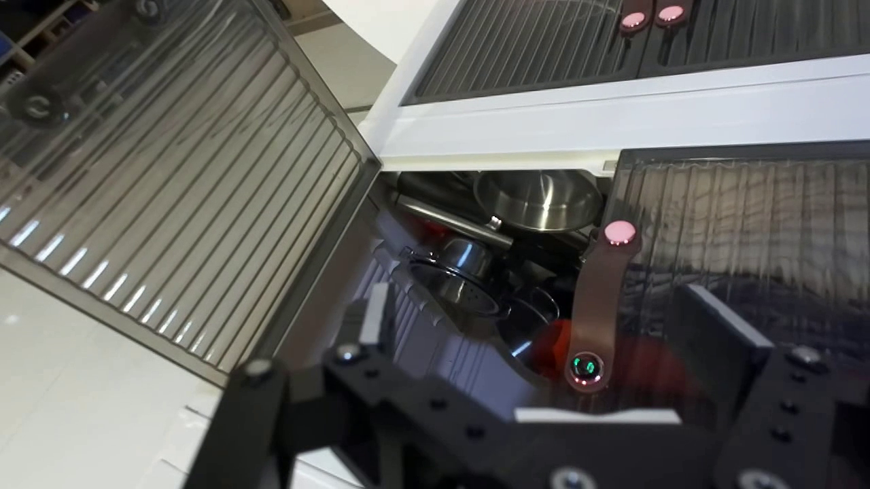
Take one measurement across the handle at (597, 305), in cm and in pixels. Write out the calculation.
Physical span ≈ 2.0 cm
Edge pixels: (574, 300), (617, 310)
Apparent span = √((617 - 574)² + (310 - 300)²) = 44 px
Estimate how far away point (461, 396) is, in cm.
9.4
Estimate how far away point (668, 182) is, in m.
0.28
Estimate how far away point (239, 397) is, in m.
0.10
